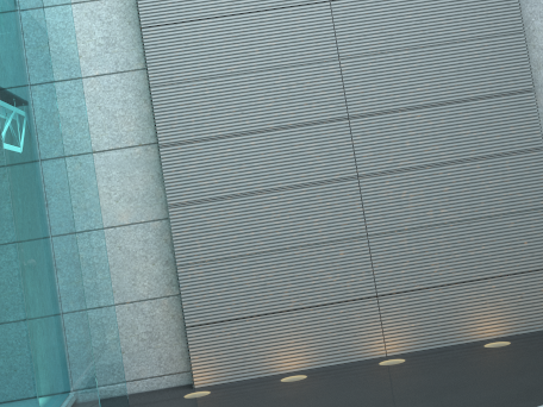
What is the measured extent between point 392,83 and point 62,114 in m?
1.79

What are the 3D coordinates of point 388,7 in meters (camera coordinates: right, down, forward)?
(0.62, -1.03, 5.48)

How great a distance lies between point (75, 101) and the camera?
15.2 feet

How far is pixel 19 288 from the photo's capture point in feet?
12.1

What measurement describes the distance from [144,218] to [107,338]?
3.55 ft

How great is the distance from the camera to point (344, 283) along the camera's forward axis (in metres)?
5.46

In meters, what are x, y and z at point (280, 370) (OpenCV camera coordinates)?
(0.05, 0.85, 5.45)

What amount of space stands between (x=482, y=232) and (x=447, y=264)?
251 mm

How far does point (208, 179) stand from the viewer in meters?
5.42

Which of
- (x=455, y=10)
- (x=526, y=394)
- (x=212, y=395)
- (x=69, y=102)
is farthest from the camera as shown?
(x=455, y=10)

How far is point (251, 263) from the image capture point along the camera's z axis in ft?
17.8

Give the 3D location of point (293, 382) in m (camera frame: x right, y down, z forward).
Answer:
(0.11, 0.86, 5.16)

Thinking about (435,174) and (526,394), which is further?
(435,174)

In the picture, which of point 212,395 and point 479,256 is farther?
point 479,256

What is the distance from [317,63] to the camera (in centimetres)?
546

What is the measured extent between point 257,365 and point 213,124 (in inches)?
49.2

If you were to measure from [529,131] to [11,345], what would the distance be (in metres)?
3.04

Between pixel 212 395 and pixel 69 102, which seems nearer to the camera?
pixel 69 102

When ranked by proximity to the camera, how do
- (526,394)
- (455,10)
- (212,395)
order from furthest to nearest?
(455,10) → (212,395) → (526,394)

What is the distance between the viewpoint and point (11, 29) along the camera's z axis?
3.67 meters

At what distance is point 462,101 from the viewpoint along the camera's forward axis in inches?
216

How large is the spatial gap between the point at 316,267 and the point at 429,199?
2.25 feet

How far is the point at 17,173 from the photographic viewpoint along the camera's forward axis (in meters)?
3.67
